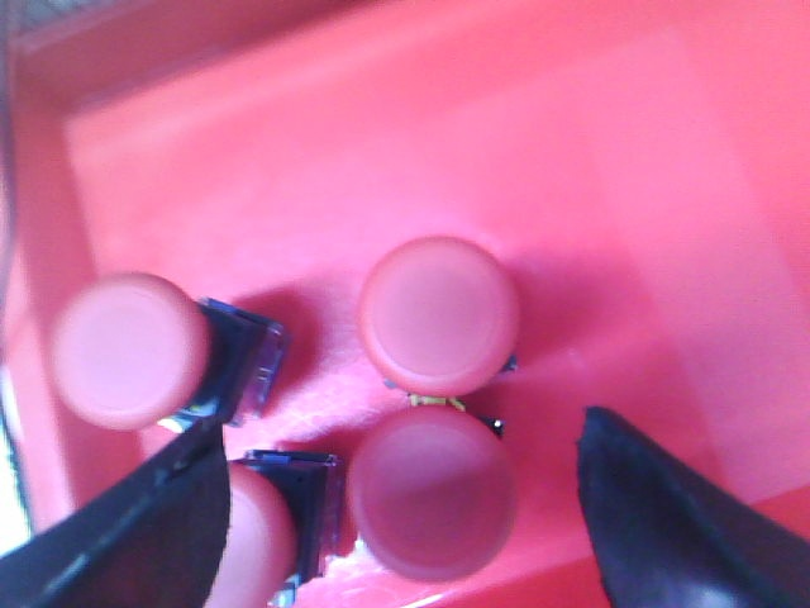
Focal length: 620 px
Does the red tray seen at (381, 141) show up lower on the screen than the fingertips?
Nope.
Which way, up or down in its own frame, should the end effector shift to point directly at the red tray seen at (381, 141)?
up
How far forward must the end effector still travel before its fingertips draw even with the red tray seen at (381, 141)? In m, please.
0.141
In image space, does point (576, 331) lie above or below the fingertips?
Above.
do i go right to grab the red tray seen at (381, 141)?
Nope.
